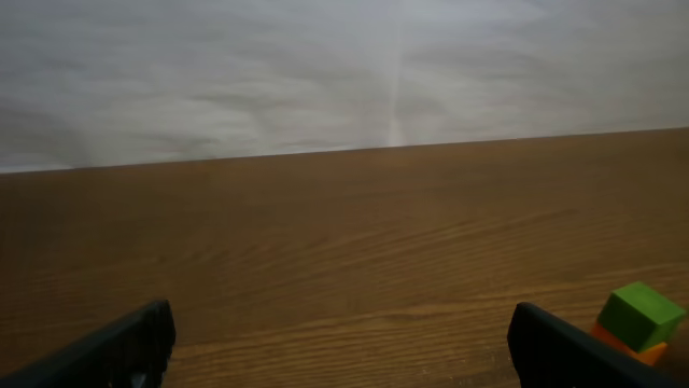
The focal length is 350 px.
How far do the fingertips need to slide left or right to match up with the green cube, in centimeters? Leave out the unit. Use signs: + is right. Answer: 18.0
Along the gripper's pointing direction, how far is the fingertip plane from the green cube, in centimeters? Leave out the unit. Answer: 8.9
